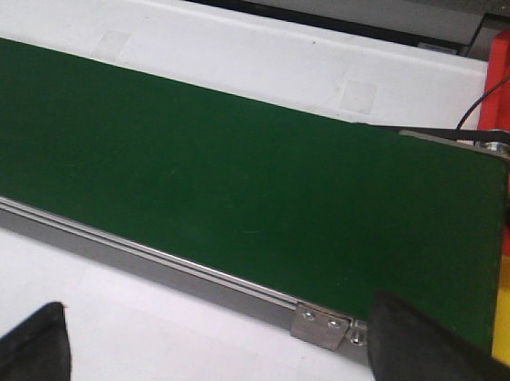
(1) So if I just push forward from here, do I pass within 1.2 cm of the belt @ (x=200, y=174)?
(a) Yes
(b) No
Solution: b
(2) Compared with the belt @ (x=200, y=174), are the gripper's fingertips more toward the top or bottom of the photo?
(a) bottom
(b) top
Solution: a
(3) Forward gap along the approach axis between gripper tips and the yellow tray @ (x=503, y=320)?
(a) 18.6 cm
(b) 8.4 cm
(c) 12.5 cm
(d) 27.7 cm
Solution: a
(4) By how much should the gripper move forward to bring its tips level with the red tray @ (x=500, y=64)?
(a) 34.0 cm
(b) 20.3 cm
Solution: a
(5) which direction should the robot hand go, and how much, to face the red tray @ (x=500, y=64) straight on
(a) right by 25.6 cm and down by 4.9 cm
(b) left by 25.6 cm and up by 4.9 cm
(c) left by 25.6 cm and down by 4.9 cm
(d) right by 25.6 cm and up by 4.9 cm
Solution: d
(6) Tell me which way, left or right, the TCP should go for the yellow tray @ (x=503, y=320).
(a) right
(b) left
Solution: a
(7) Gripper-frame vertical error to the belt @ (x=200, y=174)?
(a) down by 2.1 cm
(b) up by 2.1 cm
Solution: a
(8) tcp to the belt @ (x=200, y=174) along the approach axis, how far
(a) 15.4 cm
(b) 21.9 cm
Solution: b
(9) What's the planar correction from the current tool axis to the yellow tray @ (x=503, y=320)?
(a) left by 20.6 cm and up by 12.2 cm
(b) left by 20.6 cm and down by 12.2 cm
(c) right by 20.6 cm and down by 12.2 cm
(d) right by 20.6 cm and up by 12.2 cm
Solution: c
